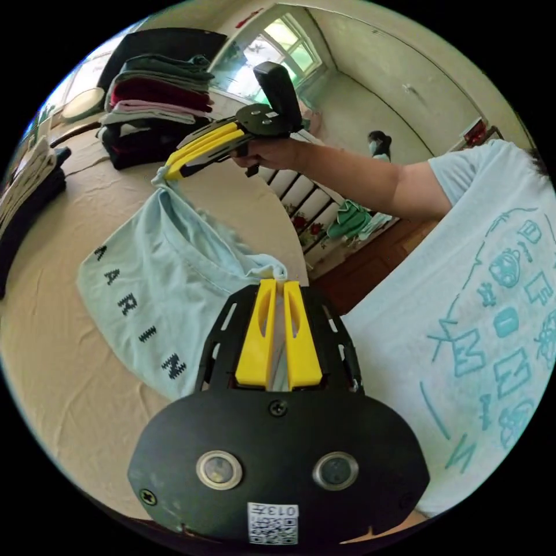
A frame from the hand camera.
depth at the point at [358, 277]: 46.7in
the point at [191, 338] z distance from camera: 8.2in
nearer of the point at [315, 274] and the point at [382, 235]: the point at [382, 235]
